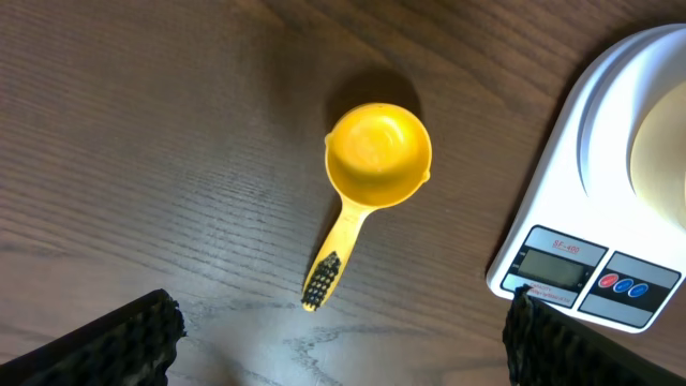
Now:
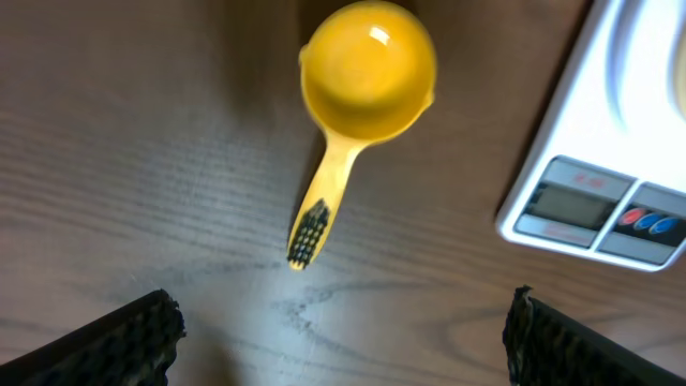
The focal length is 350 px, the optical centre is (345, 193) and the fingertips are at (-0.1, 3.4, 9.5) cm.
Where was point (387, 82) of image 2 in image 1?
[392, 160]
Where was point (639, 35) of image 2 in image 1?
[598, 135]
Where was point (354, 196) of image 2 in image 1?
[362, 250]
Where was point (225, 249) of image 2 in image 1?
[249, 288]
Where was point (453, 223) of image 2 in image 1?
[448, 278]
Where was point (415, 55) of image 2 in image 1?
[414, 142]
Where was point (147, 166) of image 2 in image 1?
[194, 215]
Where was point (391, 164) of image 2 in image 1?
[395, 225]
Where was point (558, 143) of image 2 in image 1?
[538, 214]
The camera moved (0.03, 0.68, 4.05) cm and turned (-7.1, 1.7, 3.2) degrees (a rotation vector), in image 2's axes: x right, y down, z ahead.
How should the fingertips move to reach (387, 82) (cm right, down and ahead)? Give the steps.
Match in image 1: (392, 160)
Lens distortion: small
With the camera's turn undone = (392, 160) rotated by (7.1, -1.7, -3.2) degrees = (379, 113)
Parallax in y = 113 − 82 = 31 px
Pixels from centre = 113 − 193 = -80 px
Depth = (focal length × move down − pixels from centre × move ahead) / parallax = (350 × 0.68 − (-80) × 4.05) / 31 = (238 − (-324)) / 31 = 562 / 31 = 18.1 cm
Right of the camera = (x − centre x) × depth / focal length = (387 − 345) × 18.1 / 350 = 2.2 cm
Down from the camera = (y − centre y) × depth / focal length = (82 − 193) × 18.1 / 350 = -5.7 cm
From the fingertips = (right, down, depth) − fingertips = (2.2, -5.7, 18.1) − (-0.1, 3.4, 9.5) = (2.3, -9.1, 8.6) cm
Would the fingertips close on that exact spot? no
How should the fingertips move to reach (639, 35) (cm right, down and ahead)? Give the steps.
Match in image 1: (598, 135)
Lens distortion: small
With the camera's turn undone = (598, 135) rotated by (7.1, -1.7, -3.2) degrees = (585, 77)
Parallax in x = 585 − 639 = -54 px
Pixels from centre = 585 − 345 = 240 px
Depth = (focal length × move right − pixels from centre × move ahead) / parallax = (350 × 0.03 − 240 × 4.05) / (-54) = (10.5 − 972) / (-54) = -961.5 / (-54) = 17.8 cm
Right of the camera ≈ 15.1 cm
Down from the camera ≈ -8.1 cm
From the fingertips = (right, down, depth) − fingertips = (15.1, -8.1, 17.8) − (-0.1, 3.4, 9.5) = (15.2, -11.5, 8.3) cm
Would the fingertips close on that exact spot? no
